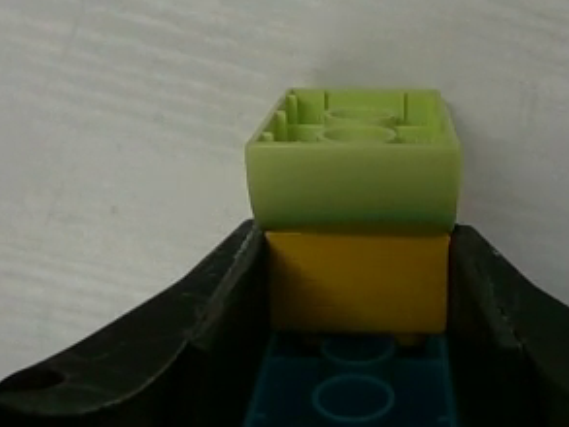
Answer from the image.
(1) What's the camera's distance to the surface at (30, 99)?
Solution: Depth: 172 millimetres.
(2) Report the depth value at the surface at (22, 160).
Solution: I'd estimate 176 millimetres.
(3) Estimate the distance from the camera to the surface at (542, 371).
Solution: That's 74 millimetres.
(4) How far away from the viewer does the surface at (24, 262) sit?
Solution: Estimated at 183 millimetres.
